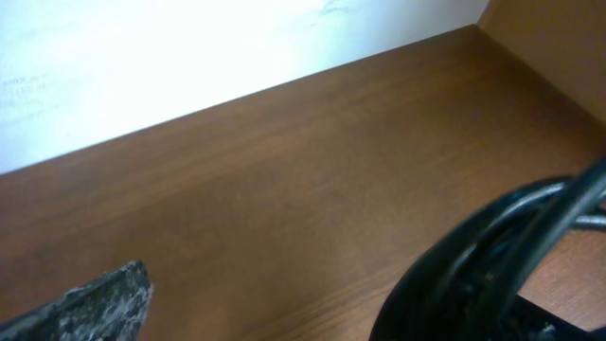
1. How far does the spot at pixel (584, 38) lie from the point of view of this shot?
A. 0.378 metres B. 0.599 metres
B
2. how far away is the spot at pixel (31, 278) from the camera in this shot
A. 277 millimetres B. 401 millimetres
B
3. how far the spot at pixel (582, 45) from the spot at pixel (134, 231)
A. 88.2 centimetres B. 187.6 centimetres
A
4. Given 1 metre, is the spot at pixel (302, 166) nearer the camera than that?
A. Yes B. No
A
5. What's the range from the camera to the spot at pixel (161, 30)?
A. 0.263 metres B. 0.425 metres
B
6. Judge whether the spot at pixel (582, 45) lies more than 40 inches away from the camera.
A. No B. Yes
A
